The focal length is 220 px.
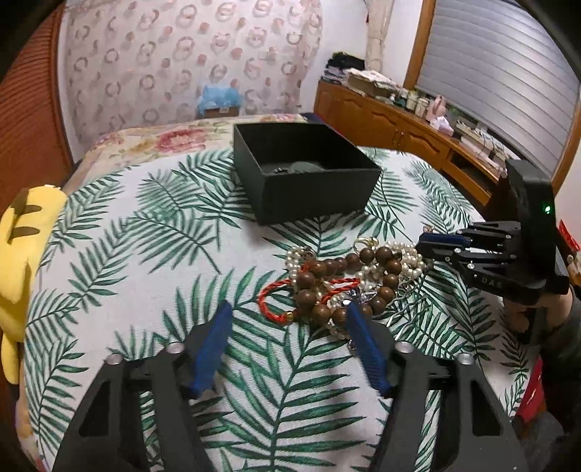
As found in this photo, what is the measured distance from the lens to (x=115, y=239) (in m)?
0.171

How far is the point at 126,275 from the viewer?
0.150 metres

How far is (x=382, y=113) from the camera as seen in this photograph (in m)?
1.333

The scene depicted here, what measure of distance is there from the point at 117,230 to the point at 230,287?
0.465 feet

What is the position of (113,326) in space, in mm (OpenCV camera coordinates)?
(-133, 59, 121)

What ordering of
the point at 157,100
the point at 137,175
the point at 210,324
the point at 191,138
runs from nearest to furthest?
the point at 210,324 < the point at 137,175 < the point at 191,138 < the point at 157,100

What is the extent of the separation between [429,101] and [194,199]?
1952 millimetres

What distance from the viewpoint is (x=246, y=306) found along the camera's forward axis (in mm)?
154

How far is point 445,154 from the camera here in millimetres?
1015

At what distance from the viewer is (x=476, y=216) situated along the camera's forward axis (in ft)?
1.030

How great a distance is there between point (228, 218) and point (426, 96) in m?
2.111

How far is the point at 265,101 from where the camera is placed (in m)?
1.779

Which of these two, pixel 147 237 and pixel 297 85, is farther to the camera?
pixel 297 85

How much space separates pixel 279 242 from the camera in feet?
0.652

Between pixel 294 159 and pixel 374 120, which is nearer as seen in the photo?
pixel 294 159

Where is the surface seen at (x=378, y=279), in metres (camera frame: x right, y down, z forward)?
(0.073, 0.026, 0.173)

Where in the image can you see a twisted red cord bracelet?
(276,296)

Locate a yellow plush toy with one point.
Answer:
(25, 261)

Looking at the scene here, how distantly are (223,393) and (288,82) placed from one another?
2.289 m

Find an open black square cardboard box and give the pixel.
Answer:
(305, 171)
